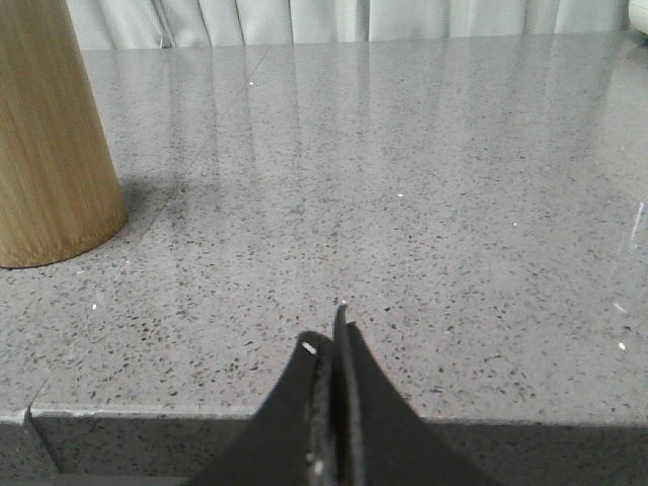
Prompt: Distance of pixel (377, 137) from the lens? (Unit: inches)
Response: 15.7 inches

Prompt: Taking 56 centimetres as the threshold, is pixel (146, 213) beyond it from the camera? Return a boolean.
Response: false

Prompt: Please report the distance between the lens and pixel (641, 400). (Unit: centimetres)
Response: 17.4 centimetres

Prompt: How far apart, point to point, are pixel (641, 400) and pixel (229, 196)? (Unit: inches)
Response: 9.4 inches

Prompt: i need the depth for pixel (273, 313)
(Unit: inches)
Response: 8.8 inches

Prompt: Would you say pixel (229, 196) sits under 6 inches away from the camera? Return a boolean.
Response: false

